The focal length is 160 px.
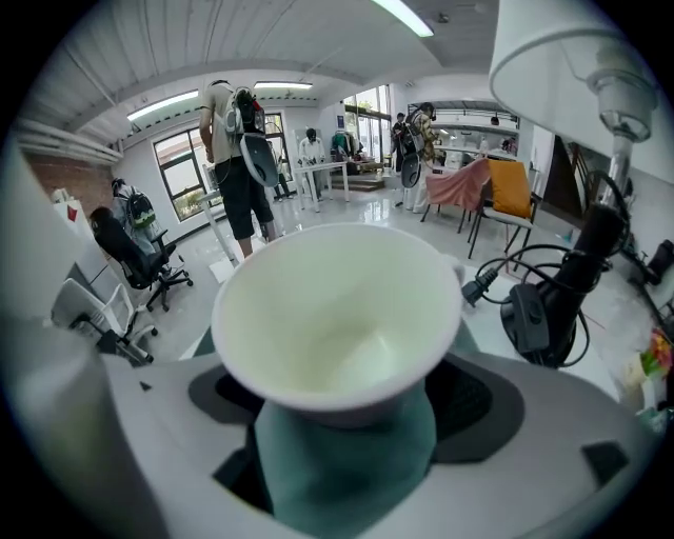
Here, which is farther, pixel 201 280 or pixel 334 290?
pixel 201 280

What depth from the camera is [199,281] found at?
1504 mm

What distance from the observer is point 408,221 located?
1915 mm

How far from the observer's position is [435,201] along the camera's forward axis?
5.341 feet

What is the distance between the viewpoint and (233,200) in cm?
101.1

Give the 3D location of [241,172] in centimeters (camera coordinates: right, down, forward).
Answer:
(-70.8, -69.3, 93.2)

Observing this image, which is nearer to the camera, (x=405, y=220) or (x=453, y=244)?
(x=453, y=244)

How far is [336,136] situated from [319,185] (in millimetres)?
2256

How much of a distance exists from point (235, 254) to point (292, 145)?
12.174 ft

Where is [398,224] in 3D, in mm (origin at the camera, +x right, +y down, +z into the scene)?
(718, -543, 1867)

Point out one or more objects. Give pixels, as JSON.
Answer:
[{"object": "tray", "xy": [347, 475]}, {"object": "empty cup", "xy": [338, 315]}]

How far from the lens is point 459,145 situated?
1.847m

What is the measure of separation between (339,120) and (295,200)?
3034 millimetres

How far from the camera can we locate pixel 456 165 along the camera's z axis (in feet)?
7.019

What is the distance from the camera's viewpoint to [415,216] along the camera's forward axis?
2.022 m

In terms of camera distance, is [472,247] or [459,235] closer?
[472,247]

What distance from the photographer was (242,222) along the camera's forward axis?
1.145m

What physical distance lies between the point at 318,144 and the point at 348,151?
214.0 centimetres
